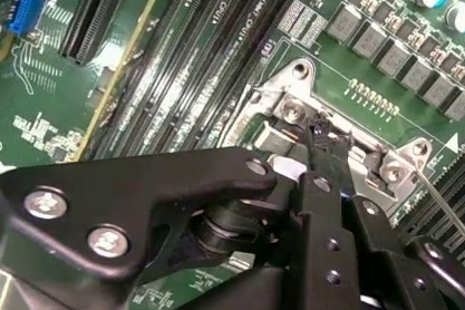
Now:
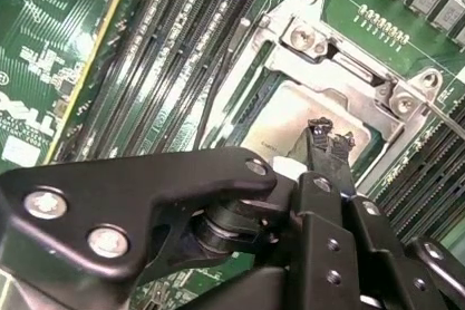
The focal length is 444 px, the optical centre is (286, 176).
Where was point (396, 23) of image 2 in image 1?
[386, 96]
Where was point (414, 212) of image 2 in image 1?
hidden
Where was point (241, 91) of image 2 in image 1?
hidden
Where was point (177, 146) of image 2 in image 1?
hidden
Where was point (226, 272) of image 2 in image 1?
out of view
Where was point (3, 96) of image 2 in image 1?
out of view
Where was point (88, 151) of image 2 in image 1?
hidden
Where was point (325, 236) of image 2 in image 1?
on the gripper
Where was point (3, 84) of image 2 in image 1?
out of view
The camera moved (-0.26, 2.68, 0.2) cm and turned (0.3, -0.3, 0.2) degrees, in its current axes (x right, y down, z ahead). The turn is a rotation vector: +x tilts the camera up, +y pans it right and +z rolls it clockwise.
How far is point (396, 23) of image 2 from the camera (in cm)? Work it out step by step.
Match in image 1: (386, 96)
Lens distortion: small
With the camera's turn undone = (386, 96) rotated by (-0.3, 0.3, -0.2) degrees = (388, 98)
Shift in y = 98 - 23 = 75 px
Pixels from centre = 98 - 176 = -78 px
Depth = (focal length * move down - pixels from centre * move ahead) / shift = (444 * 2.68 - (-78) * 0.2) / 75 = (1189.92 - (-15.6)) / 75 = 1205.52 / 75 = 16.1 cm
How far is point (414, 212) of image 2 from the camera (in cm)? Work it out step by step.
Match in image 1: hidden, so can't triangulate
Depth by eye ≈ 19.7 cm
